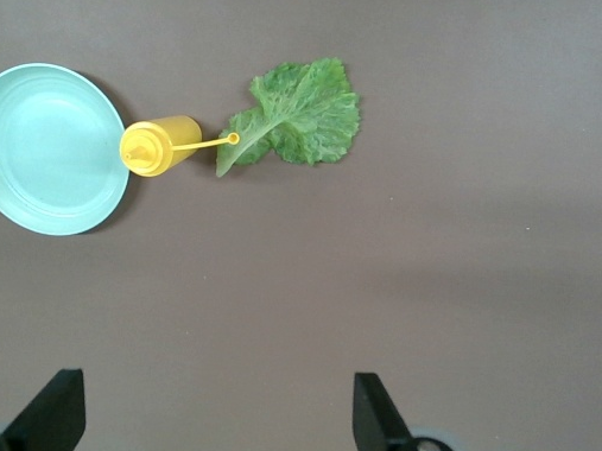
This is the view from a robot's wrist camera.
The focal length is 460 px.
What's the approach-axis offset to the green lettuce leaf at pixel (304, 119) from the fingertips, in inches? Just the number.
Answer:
13.6
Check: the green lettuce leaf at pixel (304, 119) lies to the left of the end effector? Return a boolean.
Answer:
False
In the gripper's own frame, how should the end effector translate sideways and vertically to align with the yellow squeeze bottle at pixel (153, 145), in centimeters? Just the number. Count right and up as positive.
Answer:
-7.0, 9.2
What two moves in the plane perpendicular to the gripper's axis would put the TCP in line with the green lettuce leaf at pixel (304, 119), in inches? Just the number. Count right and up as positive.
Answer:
2.7, 4.9
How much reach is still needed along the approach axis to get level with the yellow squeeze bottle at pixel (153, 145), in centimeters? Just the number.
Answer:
23.3
